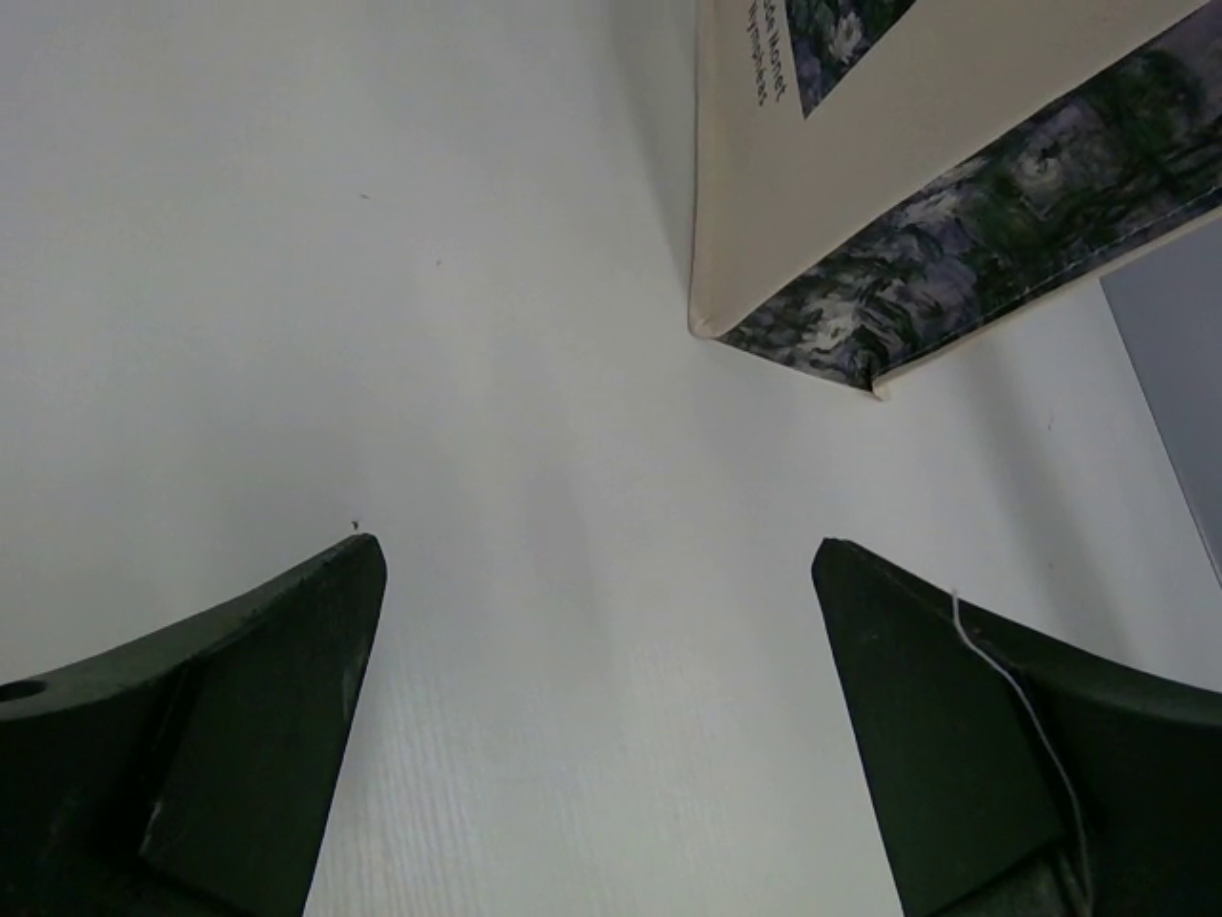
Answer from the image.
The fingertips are 182 millimetres off the table.
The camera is 312 millimetres above the table.
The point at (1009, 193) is 141 millimetres above the table.
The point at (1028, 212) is 143 millimetres above the table.
